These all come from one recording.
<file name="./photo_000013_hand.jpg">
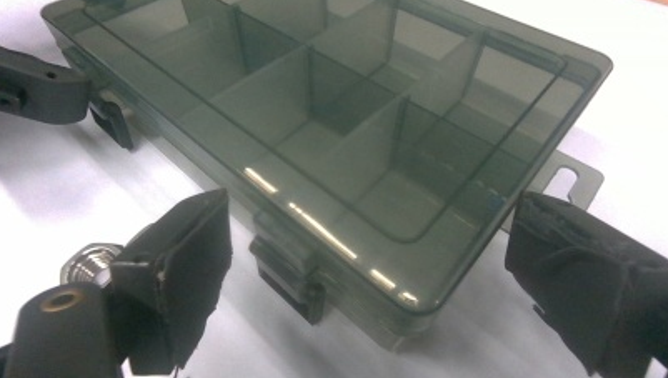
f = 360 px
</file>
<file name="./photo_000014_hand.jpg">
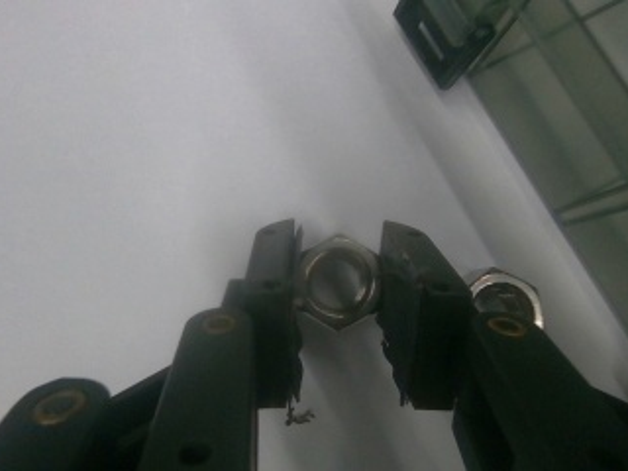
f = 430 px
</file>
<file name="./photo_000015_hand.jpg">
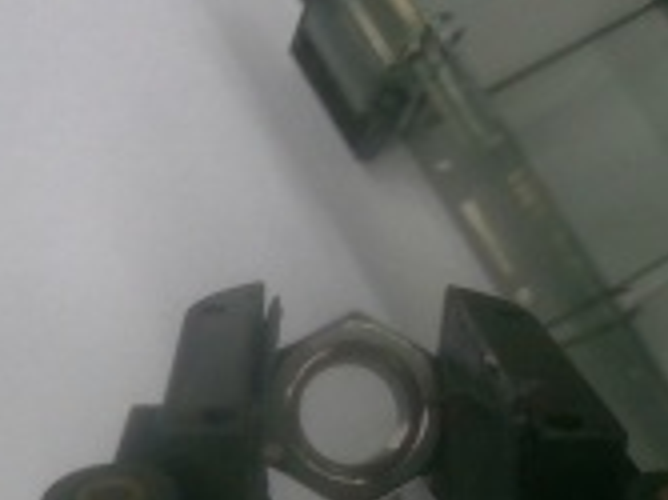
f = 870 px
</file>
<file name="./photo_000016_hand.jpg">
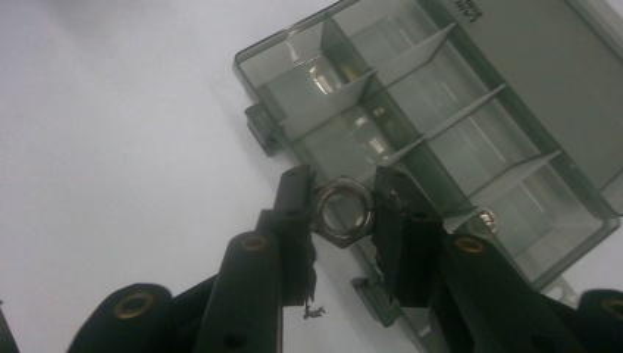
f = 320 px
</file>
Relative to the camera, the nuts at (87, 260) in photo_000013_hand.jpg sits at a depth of 13 cm.
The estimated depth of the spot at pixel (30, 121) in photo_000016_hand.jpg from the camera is 21 cm.
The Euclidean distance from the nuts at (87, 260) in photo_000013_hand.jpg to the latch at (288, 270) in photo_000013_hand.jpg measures 8 cm.
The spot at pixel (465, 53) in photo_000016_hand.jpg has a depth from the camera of 20 cm.
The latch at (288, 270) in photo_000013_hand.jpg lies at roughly 10 cm from the camera.
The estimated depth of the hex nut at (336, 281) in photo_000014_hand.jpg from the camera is 10 cm.
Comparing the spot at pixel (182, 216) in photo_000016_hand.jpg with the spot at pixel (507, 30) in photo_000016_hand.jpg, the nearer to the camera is the spot at pixel (182, 216) in photo_000016_hand.jpg.
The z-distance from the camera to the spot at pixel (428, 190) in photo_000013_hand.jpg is 15 cm.
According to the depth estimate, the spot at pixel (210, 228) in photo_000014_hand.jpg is 12 cm from the camera.
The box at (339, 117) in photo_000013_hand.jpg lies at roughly 17 cm from the camera.
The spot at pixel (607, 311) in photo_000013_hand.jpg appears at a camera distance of 6 cm.
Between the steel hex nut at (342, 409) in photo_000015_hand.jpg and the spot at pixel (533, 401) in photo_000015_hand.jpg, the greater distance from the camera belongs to the steel hex nut at (342, 409) in photo_000015_hand.jpg.
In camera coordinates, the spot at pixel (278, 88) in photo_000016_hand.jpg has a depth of 22 cm.
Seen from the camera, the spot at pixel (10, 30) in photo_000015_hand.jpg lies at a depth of 17 cm.
